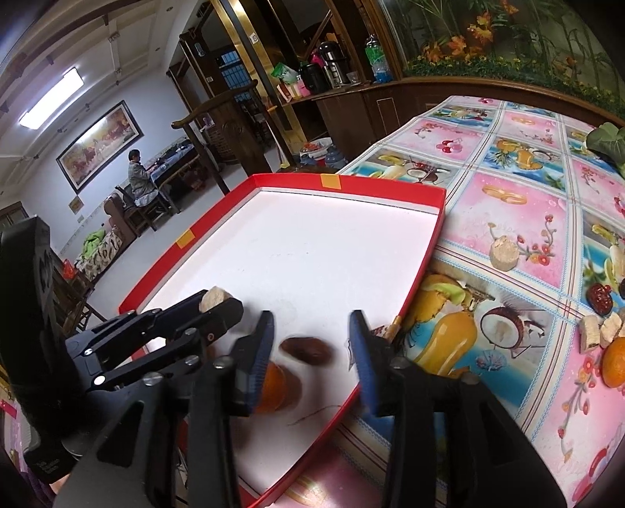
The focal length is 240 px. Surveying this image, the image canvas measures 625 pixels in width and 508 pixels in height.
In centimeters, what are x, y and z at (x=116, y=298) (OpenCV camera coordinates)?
(-225.4, 47.6, 211.6)

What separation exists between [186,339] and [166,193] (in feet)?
12.108

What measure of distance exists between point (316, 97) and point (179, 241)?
4.970 ft

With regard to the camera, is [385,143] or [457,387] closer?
[457,387]

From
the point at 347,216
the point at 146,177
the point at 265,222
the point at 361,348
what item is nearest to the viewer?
the point at 361,348

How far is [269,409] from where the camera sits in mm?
114

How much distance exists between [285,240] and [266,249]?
22 millimetres

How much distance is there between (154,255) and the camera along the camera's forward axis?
7.918ft

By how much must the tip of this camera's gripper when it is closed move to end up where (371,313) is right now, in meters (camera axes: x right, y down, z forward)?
(0.040, 0.000, 0.024)

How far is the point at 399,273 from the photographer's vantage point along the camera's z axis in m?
0.167

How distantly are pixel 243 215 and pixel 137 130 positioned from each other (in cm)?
504.8

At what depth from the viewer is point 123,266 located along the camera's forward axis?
271.7 centimetres

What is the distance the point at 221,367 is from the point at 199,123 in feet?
16.452

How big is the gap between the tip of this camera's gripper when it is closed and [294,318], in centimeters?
4.4

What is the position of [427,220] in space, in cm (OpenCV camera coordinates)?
(10.3, -3.2, 19.2)

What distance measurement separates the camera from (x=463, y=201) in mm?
201

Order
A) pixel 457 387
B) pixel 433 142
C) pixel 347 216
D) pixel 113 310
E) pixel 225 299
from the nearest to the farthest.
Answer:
1. pixel 457 387
2. pixel 225 299
3. pixel 347 216
4. pixel 433 142
5. pixel 113 310

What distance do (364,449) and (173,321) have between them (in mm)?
145

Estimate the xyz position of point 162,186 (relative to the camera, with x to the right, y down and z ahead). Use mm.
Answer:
(-2151, -1040, 2925)

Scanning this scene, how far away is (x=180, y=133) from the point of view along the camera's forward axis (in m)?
3.765

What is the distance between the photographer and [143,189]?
2.900 meters

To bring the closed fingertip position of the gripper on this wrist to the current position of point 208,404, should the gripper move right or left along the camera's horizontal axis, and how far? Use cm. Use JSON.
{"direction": "left", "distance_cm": 3.1}

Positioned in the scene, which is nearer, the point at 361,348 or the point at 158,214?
the point at 361,348

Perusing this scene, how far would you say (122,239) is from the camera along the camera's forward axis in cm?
315.0

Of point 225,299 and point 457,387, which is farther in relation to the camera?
point 225,299

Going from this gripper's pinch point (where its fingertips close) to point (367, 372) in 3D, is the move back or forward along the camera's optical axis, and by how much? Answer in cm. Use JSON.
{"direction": "back", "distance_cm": 5.4}

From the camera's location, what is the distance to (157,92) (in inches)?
125.28
